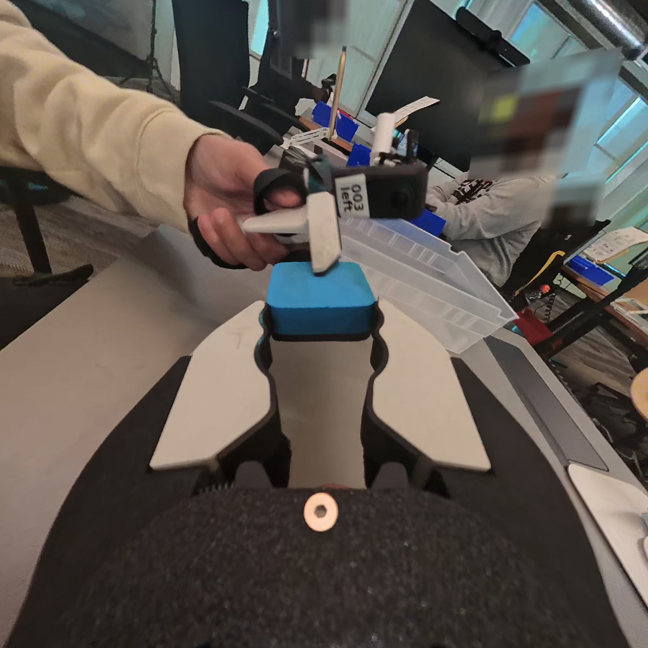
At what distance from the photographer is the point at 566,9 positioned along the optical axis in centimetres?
312.9

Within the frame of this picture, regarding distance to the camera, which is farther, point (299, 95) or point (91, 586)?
point (299, 95)

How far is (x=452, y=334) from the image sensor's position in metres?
0.42

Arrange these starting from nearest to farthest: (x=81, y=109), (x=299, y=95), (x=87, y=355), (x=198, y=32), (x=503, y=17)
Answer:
(x=87, y=355), (x=81, y=109), (x=198, y=32), (x=299, y=95), (x=503, y=17)

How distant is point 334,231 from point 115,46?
480.7 cm

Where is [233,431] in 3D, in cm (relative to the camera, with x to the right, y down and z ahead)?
(-2.2, 2.7, 6.7)

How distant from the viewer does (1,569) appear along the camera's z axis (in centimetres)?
12.2

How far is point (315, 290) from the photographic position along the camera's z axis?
13.1cm

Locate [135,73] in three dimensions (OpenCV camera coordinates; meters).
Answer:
(-2.196, -2.921, 3.173)

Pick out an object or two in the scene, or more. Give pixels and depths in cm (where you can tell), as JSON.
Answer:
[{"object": "table", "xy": [105, 315], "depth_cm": 22.9}, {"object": "blue block", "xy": [317, 298], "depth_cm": 12.5}, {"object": "clear plastic bin", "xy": [421, 280]}]

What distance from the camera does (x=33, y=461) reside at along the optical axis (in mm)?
150

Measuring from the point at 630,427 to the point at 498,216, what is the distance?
2.43 m

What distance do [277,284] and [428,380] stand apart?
85 millimetres

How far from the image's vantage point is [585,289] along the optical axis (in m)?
2.10

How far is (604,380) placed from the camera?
2888 millimetres

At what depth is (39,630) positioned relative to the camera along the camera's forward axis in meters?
0.04

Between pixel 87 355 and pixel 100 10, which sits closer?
pixel 87 355

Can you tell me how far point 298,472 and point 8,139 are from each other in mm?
398
